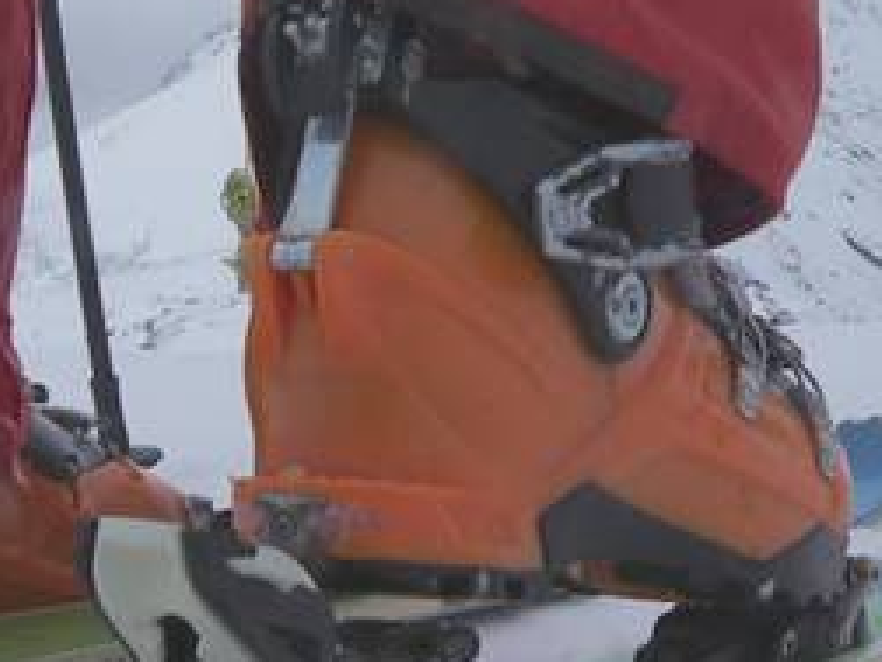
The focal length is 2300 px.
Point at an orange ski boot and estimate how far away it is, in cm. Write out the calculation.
Pixel: (537, 418)
Opposite edges: (250, 271), (852, 579)
Span in the image = √((852 - 250)² + (579 - 271)²) = 676 px
Real span ≈ 28.6 cm
Distance from the camera = focal length × real span / span in the image = 2300 × 28.6 / 676 = 97.3 cm
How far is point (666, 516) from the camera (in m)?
1.01
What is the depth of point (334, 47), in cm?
96.9
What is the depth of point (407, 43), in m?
0.97
